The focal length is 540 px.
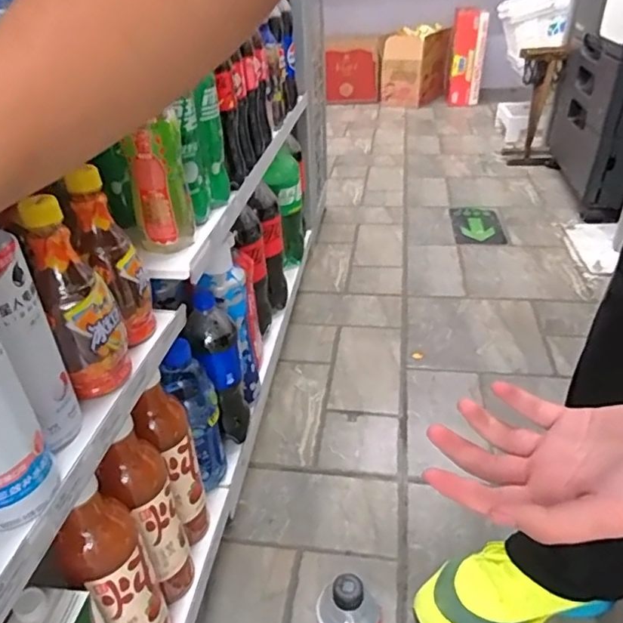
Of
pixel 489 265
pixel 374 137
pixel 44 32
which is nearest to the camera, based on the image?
pixel 44 32

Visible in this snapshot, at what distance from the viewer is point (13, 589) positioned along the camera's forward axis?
34.2cm

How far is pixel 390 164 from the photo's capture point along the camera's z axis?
234.2cm

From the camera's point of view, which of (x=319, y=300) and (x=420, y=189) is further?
(x=420, y=189)

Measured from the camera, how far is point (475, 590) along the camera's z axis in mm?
661

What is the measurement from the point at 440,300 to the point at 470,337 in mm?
165

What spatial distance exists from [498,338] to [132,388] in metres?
0.941

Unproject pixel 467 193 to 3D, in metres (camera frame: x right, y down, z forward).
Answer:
(0.567, -0.430, 2.027)

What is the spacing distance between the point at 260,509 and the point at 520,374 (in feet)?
2.001

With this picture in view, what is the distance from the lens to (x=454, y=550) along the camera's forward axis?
0.778 metres

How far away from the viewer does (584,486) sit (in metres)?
0.331

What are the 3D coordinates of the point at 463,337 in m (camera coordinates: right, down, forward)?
(0.344, 0.059, 1.245)

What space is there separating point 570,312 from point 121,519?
1134 millimetres

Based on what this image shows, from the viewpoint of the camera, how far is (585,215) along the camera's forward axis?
5.690 ft

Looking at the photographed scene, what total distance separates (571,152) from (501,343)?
1198mm

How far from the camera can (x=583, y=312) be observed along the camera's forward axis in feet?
4.216

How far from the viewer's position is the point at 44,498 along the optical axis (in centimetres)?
38.4

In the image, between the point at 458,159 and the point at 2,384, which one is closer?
the point at 2,384

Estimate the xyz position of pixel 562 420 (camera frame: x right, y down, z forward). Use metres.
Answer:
(0.178, 0.078, 0.390)

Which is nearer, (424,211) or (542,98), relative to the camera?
(424,211)

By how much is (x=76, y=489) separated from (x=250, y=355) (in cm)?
50.3

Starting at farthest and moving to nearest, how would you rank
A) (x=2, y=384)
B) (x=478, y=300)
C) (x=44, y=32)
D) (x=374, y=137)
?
(x=374, y=137)
(x=478, y=300)
(x=2, y=384)
(x=44, y=32)

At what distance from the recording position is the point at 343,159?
2.428 meters
